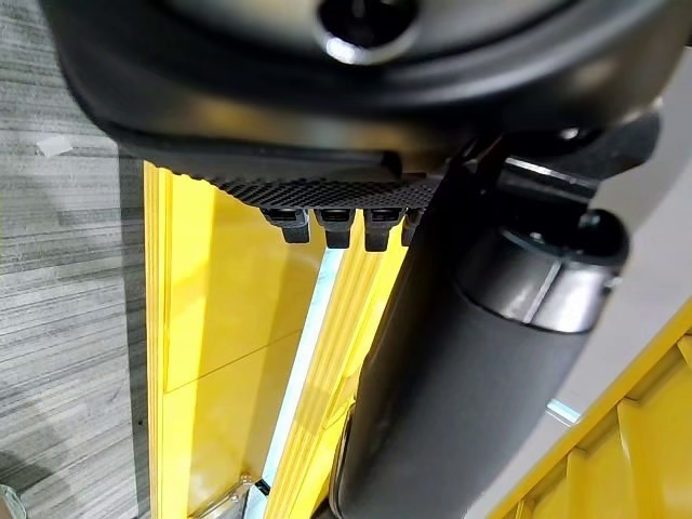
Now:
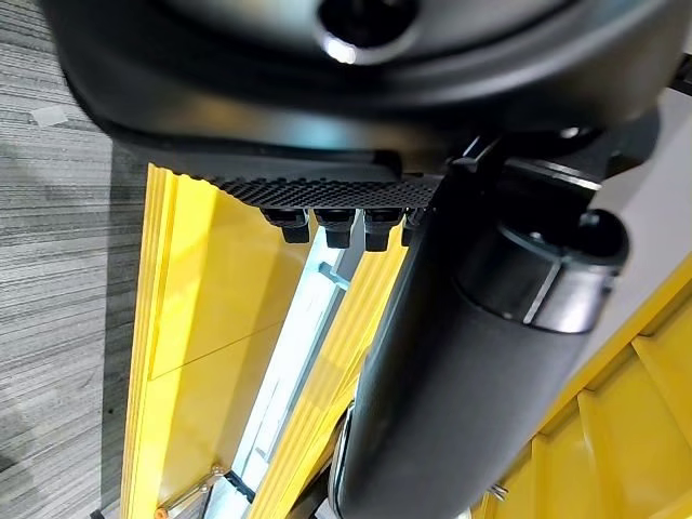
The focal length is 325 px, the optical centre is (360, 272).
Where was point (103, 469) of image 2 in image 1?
[137, 478]
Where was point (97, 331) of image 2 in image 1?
[121, 346]
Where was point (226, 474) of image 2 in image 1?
[257, 482]
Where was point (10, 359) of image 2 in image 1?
[39, 376]
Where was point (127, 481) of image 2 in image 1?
[154, 492]
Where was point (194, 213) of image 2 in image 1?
[194, 229]
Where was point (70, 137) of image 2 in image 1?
[77, 164]
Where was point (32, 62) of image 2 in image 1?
[34, 96]
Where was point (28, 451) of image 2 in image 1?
[63, 462]
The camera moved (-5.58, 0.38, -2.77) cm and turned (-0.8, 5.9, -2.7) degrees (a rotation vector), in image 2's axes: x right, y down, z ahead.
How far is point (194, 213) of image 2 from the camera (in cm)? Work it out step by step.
Match in image 1: (194, 229)
Lens distortion: small
Without the rotation = (194, 229) rotated by (0.8, -5.9, 2.7) degrees = (151, 213)
Parallax in x = 151 - 194 = -43 px
Pixels from centre = 151 - 360 = -209 px
Depth = (focal length * move right - pixels from centre * move ahead) / parallax = (325 * (-5.58) - (-209) * (-2.77)) / (-43) = (-1813.5 - 578.93) / (-43) = -2392.43 / (-43) = 55.6 cm
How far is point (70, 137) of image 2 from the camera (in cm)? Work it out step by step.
Match in image 1: (77, 164)
Lens distortion: small
Without the rotation = (77, 164) rotated by (0.8, -5.9, 2.7) degrees = (17, 132)
Parallax in x = 17 - 70 = -53 px
Pixels from centre = 17 - 360 = -343 px
Depth = (focal length * move right - pixels from centre * move ahead) / parallax = (325 * (-5.58) - (-343) * (-2.77)) / (-53) = (-1813.5 - 950.11) / (-53) = -2763.61 / (-53) = 52.1 cm
